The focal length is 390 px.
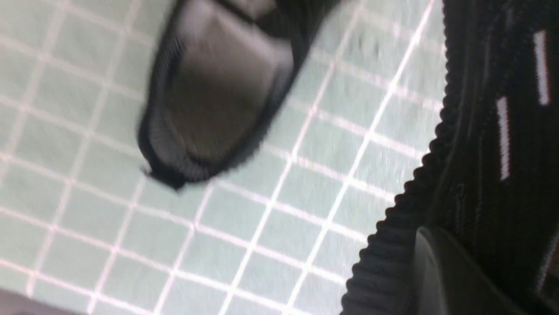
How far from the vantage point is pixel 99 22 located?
0.955ft

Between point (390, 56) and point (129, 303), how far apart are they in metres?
0.287

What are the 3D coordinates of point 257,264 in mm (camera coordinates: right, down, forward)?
(-18, 85, 322)

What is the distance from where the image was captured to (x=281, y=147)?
310 mm

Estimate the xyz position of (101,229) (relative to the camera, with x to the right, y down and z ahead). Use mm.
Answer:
(-140, 55, 313)

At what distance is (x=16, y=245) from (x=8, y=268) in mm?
21

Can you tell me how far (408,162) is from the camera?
315 millimetres

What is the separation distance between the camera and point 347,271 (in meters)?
0.329

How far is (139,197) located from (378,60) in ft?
0.699

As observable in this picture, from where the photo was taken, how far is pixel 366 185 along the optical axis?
31.7 cm

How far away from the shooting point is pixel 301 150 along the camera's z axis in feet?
1.020

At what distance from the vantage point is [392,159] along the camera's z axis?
0.314 m

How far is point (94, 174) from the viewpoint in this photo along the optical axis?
12.11 inches

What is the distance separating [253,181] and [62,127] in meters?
0.151

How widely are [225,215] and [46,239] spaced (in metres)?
0.142

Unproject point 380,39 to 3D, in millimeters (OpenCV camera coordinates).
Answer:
(76, -91, 299)

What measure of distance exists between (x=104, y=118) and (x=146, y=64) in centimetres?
5.2

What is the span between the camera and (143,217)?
31.3cm
